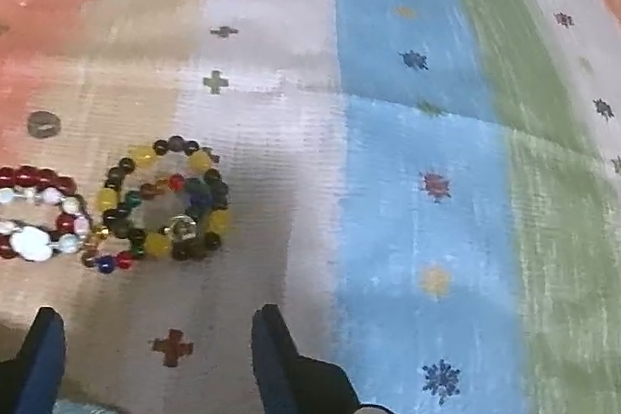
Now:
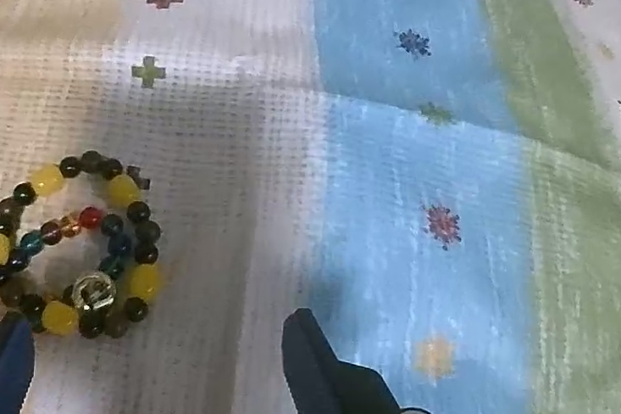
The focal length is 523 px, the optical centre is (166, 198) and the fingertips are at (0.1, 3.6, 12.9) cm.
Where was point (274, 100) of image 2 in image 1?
[308, 99]
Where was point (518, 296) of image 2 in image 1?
[501, 241]
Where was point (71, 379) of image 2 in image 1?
[164, 290]
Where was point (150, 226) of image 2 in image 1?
[221, 185]
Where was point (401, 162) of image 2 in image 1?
[404, 142]
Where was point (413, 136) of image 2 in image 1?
[412, 124]
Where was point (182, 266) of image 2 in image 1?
[244, 213]
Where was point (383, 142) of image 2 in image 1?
[389, 129]
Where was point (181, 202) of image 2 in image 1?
[241, 171]
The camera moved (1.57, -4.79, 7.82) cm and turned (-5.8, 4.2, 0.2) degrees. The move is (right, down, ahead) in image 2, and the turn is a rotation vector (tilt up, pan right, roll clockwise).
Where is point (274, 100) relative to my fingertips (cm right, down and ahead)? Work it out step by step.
Same point in image 1: (308, 99)
Lens distortion: small
With the camera's turn undone = (308, 99) rotated by (5.8, -4.2, -0.2) degrees = (270, 45)
Disparity in y = 45 - 100 = -55 px
Pixels from centre = 45 - 198 = -153 px
Depth = (focal length · move down - pixels from centre · move ahead) / disparity = (523 · (-4.79) - (-153) · 7.82) / (-55) = (-2505.17 - (-1196.46)) / (-55) = -1308.71 / (-55) = 23.8 cm
Right of the camera ≈ 5.1 cm
Down from the camera ≈ -4.6 cm
From the fingertips = (right, down, depth) - fingertips = (5.1, -4.6, 23.8) - (0.1, 3.6, 12.9) = (5.0, -8.2, 10.9) cm
Would closing now pinch that exact spot? no
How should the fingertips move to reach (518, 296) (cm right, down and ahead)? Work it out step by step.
Same point in image 1: (501, 241)
Lens distortion: too large to triangulate
Estimated depth ≈ 19.7 cm
Right of the camera ≈ 16.1 cm
Down from the camera ≈ 4.5 cm
From the fingertips = (right, down, depth) - fingertips = (16.1, 4.5, 19.7) - (0.1, 3.6, 12.9) = (16.0, 0.9, 6.8) cm
Would closing now pinch that exact spot? no
